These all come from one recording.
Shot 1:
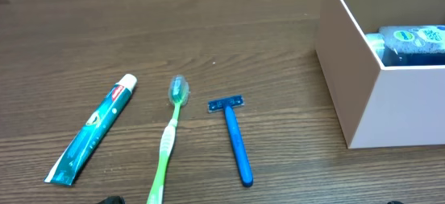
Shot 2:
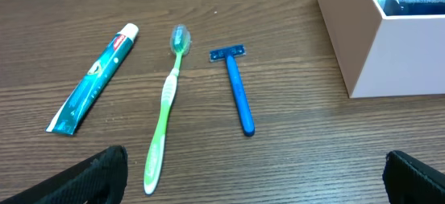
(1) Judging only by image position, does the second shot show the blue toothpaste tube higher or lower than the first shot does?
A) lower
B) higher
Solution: B)
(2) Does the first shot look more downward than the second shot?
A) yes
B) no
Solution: B)
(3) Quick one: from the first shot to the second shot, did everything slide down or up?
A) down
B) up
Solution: B)
